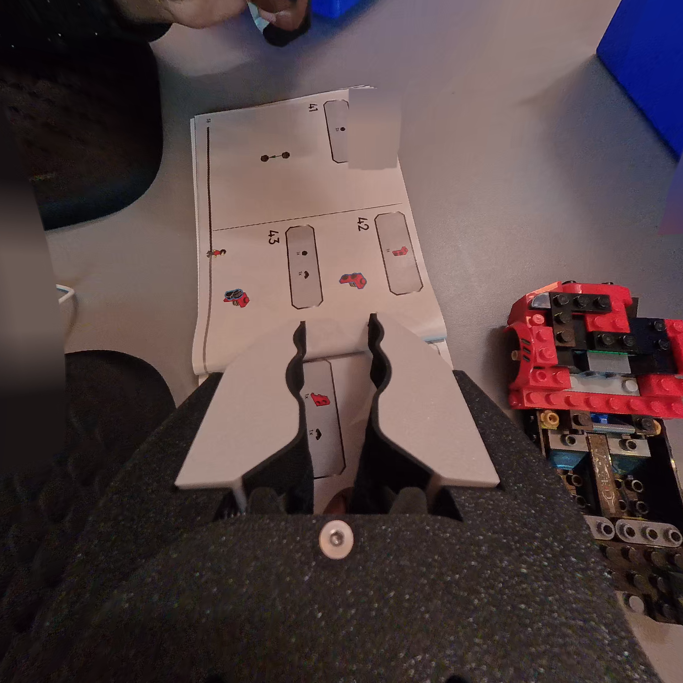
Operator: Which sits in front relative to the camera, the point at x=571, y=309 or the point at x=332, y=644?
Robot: the point at x=332, y=644
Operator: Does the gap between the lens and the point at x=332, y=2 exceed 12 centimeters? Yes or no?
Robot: yes
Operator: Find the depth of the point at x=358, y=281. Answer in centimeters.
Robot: 15.8 centimeters
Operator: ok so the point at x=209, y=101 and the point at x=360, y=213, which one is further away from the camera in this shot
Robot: the point at x=209, y=101
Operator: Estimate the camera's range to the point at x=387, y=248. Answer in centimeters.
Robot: 16.3 centimeters
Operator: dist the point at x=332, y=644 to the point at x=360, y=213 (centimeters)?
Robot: 17.8 centimeters
